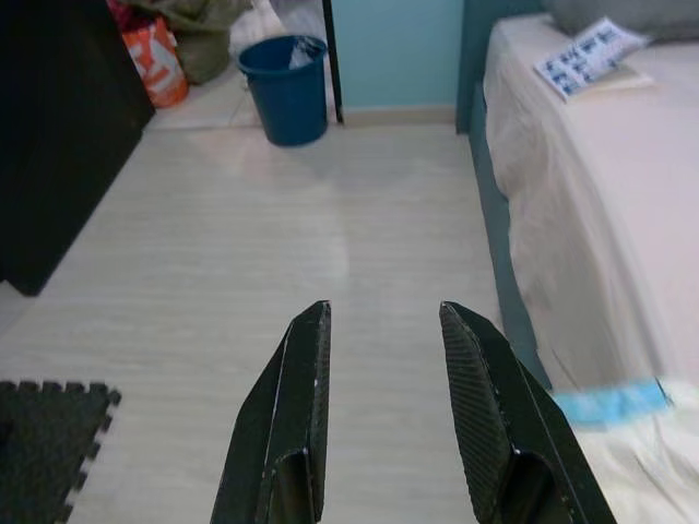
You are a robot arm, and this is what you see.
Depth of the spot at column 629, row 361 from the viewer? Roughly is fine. Around 445 mm
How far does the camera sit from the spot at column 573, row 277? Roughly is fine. Around 583 mm
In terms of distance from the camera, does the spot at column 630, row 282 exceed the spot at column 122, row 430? No
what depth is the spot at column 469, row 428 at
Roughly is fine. Around 85 mm
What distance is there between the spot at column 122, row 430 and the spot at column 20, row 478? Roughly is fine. Around 182 mm
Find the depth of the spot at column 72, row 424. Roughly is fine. Around 908 mm
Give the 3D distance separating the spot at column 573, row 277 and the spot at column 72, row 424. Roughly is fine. Around 951 mm
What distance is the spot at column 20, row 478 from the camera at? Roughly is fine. Around 846 mm
